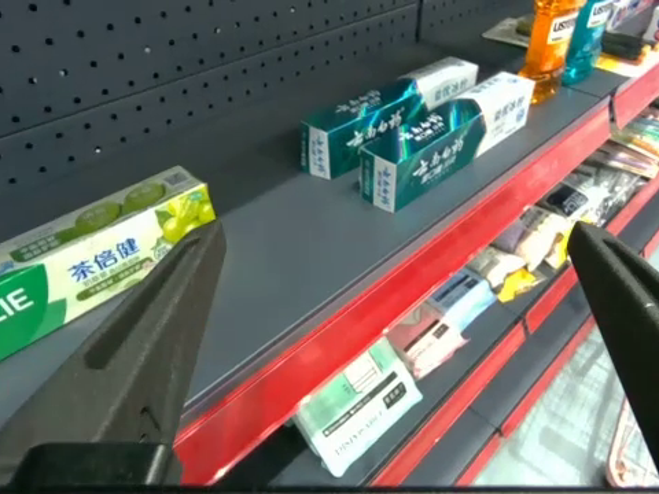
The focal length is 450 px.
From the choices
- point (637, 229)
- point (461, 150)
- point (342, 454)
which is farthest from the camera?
point (637, 229)

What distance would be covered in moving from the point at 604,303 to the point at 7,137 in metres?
0.473

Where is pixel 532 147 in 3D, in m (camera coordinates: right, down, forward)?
(0.204, -0.100, 0.437)

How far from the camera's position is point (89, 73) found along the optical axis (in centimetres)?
43.1

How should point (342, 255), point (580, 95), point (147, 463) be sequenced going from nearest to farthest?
point (147, 463)
point (342, 255)
point (580, 95)

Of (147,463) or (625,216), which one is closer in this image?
(147,463)

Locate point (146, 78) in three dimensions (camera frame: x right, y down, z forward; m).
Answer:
(-0.181, -0.167, 0.464)

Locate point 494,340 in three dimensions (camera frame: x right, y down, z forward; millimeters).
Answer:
(292, 166, 765)

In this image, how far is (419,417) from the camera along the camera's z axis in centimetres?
67.6

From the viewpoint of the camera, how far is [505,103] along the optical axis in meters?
0.415

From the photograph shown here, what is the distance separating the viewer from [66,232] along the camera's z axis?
307 millimetres

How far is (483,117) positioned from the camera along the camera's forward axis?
39.9cm

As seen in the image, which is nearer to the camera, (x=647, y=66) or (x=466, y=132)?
(x=466, y=132)

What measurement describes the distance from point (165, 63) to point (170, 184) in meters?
0.196

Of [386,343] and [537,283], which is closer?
[386,343]

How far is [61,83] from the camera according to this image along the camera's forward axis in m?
0.420

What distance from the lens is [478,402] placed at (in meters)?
1.088

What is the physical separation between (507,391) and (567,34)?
894 mm

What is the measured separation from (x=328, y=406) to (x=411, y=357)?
163 mm

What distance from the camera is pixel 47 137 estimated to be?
0.430 m

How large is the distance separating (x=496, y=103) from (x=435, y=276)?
178 millimetres

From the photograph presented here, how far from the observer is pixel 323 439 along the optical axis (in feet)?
1.995
